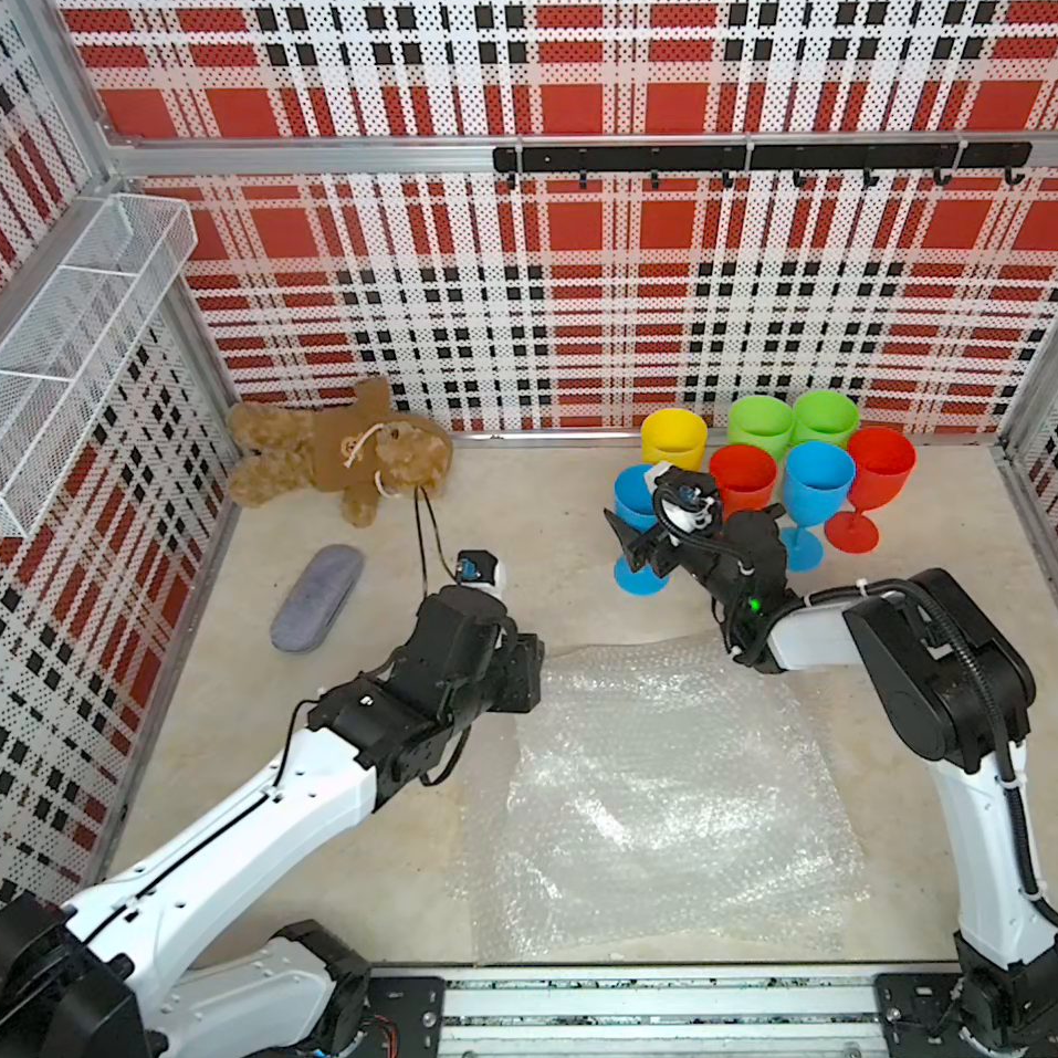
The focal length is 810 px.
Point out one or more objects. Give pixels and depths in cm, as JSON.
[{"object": "red glass in bubble wrap", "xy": [880, 463], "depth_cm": 98.9}, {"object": "aluminium base rail", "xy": [783, 1057], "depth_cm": 74.2}, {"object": "black hook rail", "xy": [945, 157], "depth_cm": 90.4}, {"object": "brown teddy bear", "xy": [367, 452], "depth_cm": 111.6}, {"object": "purple glass in bubble wrap", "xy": [322, 585], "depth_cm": 103.5}]
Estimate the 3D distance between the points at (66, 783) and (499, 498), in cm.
61.2
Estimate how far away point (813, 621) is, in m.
0.730
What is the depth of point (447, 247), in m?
1.033
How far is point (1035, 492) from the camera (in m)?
1.224
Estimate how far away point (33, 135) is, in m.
0.822
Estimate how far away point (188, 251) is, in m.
0.917
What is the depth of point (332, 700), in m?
0.582
